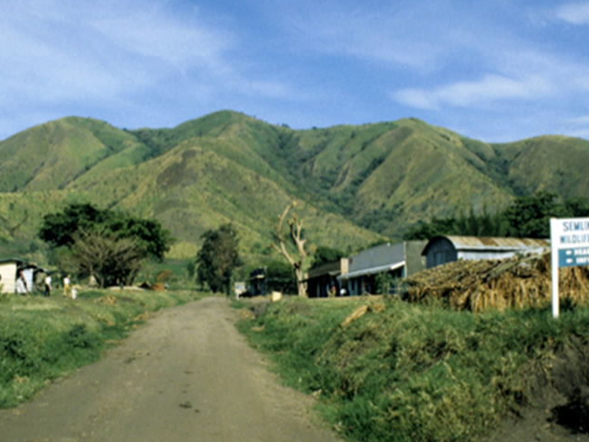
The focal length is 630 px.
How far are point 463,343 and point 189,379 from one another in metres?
5.73

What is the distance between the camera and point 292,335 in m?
18.5

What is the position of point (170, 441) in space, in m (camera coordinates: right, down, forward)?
(-1.53, 2.73, 7.98)

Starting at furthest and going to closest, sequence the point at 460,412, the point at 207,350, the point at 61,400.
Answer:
1. the point at 207,350
2. the point at 61,400
3. the point at 460,412

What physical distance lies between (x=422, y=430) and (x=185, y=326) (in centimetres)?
1787

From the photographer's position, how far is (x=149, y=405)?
33.1 feet

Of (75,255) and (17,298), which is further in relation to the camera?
(75,255)

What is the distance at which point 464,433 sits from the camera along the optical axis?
754cm

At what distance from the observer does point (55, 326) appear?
16951 millimetres

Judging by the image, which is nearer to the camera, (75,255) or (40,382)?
(40,382)

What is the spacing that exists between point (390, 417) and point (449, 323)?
308 centimetres

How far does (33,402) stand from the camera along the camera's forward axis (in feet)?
33.8

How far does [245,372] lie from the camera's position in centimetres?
1371

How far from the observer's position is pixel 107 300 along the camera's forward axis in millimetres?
33801

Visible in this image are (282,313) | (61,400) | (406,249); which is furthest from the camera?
(406,249)

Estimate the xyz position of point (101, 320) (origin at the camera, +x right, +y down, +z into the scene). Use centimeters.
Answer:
(-707, 363, 2359)

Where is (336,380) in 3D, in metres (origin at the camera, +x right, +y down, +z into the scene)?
(0.78, 2.94, 11.66)

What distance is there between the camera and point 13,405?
32.7ft

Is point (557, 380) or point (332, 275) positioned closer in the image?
point (557, 380)

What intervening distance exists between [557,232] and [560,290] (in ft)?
6.18

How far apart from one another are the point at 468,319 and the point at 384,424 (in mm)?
3347

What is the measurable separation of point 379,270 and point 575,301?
4115 cm

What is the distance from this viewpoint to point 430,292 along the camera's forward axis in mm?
15319
